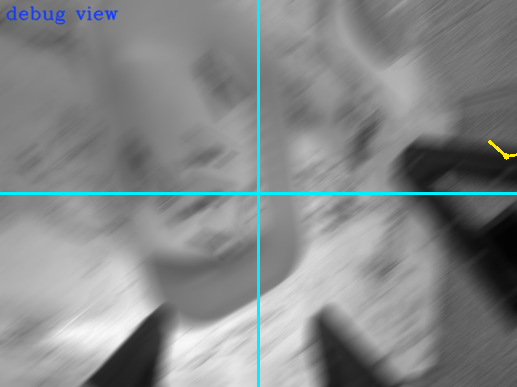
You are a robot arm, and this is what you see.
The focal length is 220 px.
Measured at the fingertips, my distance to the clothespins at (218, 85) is 20.7 cm.
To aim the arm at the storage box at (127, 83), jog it 9.4 cm to the left and 8.6 cm up.
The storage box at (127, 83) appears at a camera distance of 19.0 cm.
